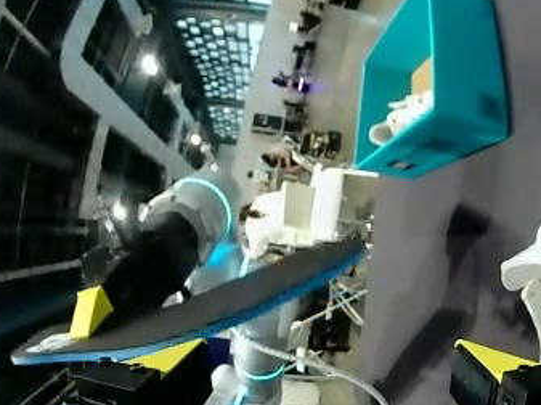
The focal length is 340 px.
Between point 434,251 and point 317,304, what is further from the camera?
point 317,304

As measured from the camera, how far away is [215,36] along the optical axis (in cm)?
691.7

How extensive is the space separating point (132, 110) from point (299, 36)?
3826mm

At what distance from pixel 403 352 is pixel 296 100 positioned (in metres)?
6.623

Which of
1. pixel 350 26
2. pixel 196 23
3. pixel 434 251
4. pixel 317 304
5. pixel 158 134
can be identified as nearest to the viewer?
pixel 434 251

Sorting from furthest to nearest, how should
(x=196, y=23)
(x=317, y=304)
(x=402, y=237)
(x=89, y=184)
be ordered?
(x=196, y=23) > (x=89, y=184) > (x=317, y=304) > (x=402, y=237)

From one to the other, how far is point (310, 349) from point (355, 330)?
0.552m

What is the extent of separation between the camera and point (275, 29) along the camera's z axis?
21.119 feet

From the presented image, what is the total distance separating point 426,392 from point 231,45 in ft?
25.213

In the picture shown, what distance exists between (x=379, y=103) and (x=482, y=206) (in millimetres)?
419

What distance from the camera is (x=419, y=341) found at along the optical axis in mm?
589

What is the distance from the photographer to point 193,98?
25.872 ft

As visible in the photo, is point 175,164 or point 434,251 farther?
point 175,164

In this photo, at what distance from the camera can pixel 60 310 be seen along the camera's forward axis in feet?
17.058

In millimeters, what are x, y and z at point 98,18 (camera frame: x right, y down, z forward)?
(-3256, -3295, 4914)

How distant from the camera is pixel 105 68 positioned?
18.352 ft

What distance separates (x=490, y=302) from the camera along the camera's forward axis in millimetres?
402

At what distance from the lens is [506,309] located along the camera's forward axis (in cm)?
36.4

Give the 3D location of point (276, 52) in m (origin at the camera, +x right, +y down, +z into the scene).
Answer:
(0.037, -3.162, 6.667)

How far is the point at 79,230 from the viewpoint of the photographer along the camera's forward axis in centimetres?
576.3

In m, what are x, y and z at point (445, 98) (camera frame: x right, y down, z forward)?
(0.233, -0.147, 0.403)

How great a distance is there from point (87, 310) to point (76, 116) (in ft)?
20.419

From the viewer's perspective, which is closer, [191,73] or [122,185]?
[122,185]
